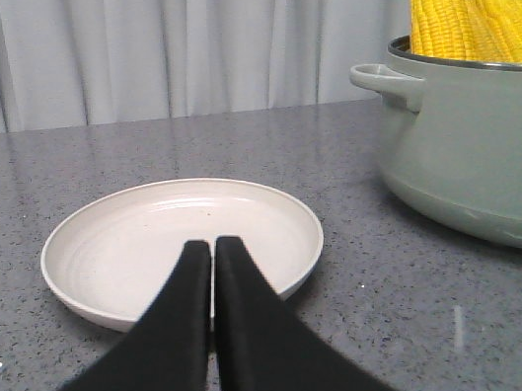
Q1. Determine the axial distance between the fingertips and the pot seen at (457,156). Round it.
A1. Looks like 8 in.

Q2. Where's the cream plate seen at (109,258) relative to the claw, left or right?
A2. Left for the cream plate seen at (109,258).

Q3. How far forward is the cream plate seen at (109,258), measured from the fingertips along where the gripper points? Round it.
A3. About 8 in along the axis.

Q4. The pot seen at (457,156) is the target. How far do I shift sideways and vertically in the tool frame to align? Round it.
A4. The sideways and vertical offset from the gripper's axis to the pot seen at (457,156) is 7 in to the right and 2 in down.

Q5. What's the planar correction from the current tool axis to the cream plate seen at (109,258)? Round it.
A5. Move the gripper 3 in to the left and 5 in down.

